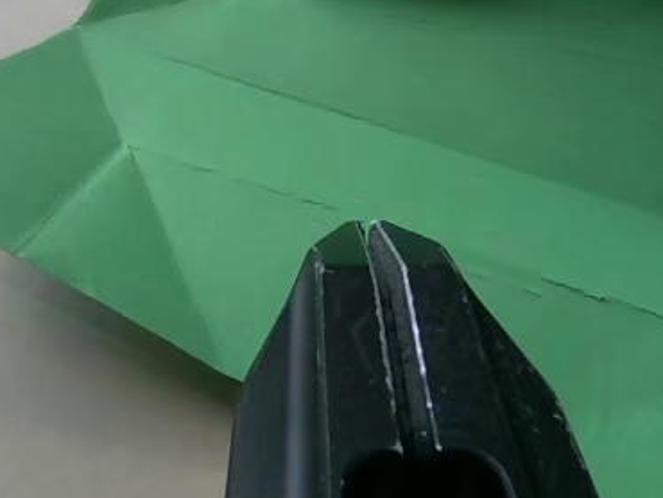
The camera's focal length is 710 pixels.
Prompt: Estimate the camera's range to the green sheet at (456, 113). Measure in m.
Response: roughly 0.146 metres

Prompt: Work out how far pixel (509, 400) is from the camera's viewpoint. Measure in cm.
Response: roughly 6.4 centimetres

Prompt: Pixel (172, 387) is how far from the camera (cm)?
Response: roughly 10.7 centimetres

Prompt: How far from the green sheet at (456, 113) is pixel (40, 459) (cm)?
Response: roughly 10.0 centimetres

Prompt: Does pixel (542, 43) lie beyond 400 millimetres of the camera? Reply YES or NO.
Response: NO

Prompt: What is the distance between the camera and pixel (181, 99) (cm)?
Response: roughly 13.8 centimetres

